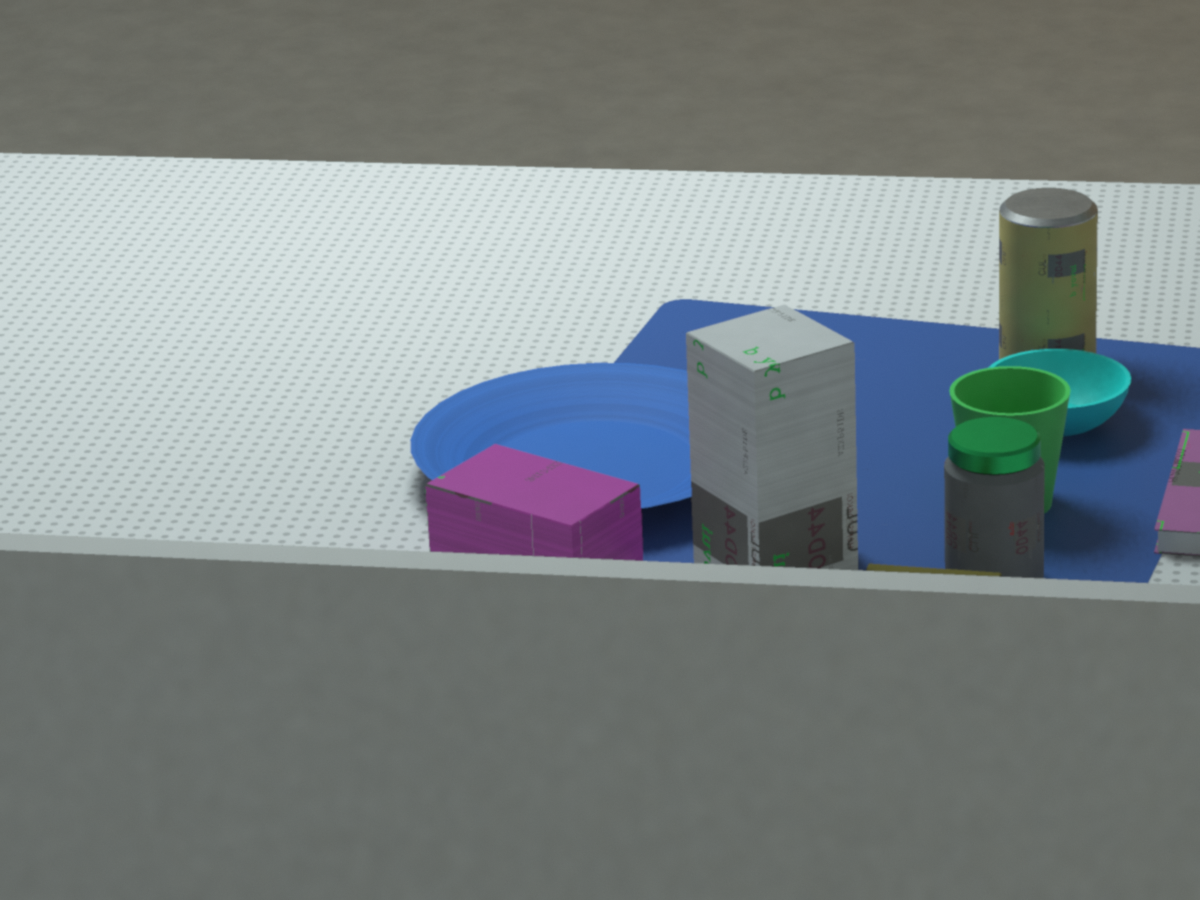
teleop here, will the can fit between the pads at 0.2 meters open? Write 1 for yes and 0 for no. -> 1
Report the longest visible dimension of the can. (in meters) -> 0.11 meters
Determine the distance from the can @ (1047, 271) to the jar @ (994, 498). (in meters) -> 0.33 meters
